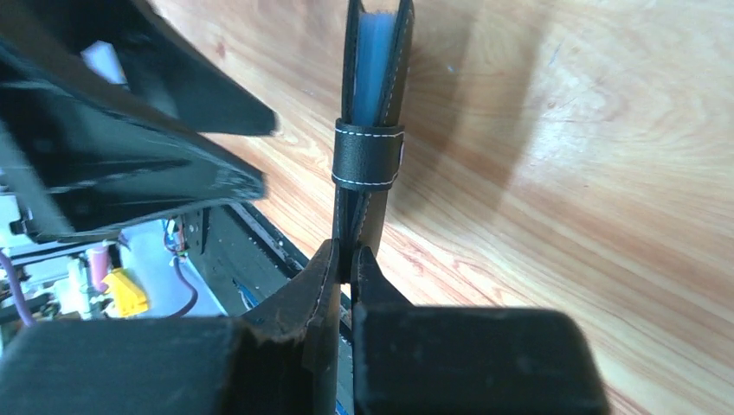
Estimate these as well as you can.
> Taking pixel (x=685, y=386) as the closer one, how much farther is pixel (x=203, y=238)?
Pixel (x=203, y=238) sits 28.9 centimetres further back.
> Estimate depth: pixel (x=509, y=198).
It's roughly 16.2 centimetres from the lens.
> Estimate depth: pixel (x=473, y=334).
About 3.2 centimetres.
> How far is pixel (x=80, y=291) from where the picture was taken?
Its depth is about 121.5 centimetres.
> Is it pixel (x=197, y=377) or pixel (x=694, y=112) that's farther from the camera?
Pixel (x=694, y=112), it's more distant.
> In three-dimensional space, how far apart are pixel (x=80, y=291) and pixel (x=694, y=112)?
It's about 154.6 centimetres.
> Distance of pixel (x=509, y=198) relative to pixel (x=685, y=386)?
My estimate is 8.9 centimetres.
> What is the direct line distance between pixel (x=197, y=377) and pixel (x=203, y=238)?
Roughly 42.2 centimetres.
